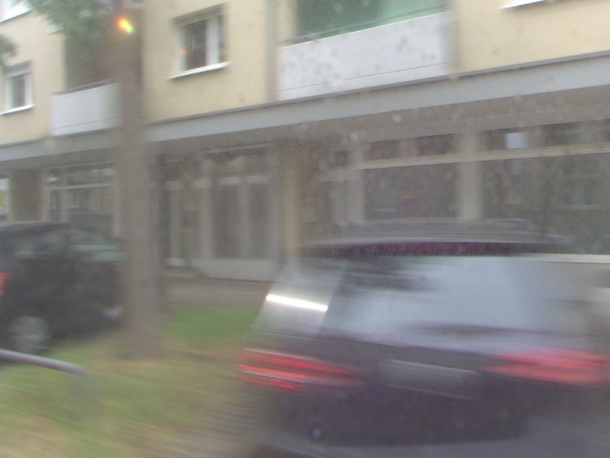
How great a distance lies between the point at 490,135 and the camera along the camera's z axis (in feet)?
31.0

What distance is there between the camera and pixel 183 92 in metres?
14.5

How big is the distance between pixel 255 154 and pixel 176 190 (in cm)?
264

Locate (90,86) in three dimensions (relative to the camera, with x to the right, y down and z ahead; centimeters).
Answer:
(-558, -366, 1653)

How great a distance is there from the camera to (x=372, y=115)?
935cm

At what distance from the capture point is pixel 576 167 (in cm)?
852

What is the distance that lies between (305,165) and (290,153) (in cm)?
42

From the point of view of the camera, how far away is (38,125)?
1883 cm

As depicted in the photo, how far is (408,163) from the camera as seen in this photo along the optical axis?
1051cm

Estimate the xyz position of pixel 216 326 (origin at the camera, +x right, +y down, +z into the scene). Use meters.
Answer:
(-0.92, 1.01, 6.47)

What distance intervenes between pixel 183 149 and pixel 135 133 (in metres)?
9.38

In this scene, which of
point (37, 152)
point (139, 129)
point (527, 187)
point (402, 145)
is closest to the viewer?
point (139, 129)

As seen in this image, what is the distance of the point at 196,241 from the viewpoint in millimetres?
15923

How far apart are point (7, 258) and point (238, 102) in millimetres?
7371

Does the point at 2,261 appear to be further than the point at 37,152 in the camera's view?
No

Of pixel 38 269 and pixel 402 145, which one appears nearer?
pixel 38 269

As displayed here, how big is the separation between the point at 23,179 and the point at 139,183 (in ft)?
53.8

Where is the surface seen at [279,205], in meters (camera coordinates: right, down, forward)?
(-0.48, -0.47, 12.43)

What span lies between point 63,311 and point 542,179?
6.97 meters

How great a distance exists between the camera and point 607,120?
26.9ft

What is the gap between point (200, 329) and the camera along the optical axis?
252 inches

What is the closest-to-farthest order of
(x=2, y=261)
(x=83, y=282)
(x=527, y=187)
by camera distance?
1. (x=2, y=261)
2. (x=83, y=282)
3. (x=527, y=187)

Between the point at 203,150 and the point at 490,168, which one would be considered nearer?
the point at 490,168
